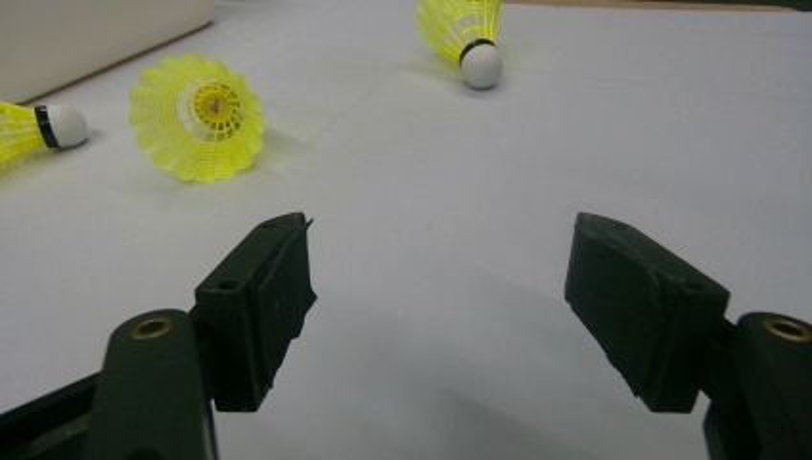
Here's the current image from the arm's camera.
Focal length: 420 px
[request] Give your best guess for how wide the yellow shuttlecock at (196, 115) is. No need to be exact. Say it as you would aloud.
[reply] sixty-one millimetres
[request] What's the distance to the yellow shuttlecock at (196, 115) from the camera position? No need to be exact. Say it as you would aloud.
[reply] two hundred forty-seven millimetres
